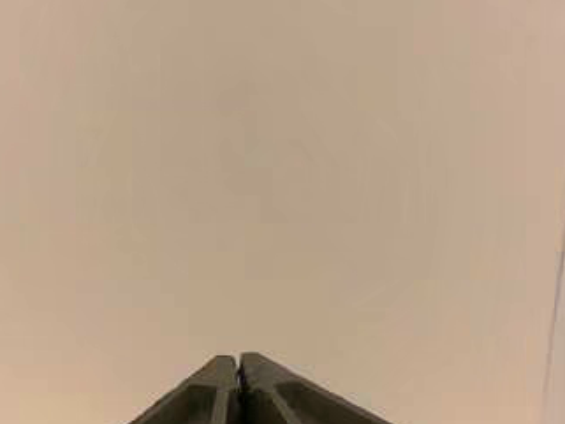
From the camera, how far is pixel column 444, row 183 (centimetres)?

58.5

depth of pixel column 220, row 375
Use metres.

0.123

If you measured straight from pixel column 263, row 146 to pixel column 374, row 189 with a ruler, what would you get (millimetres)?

91

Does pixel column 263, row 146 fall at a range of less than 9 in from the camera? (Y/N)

N

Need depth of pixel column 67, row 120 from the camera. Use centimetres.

54.5

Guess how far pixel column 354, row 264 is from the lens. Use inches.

23.6

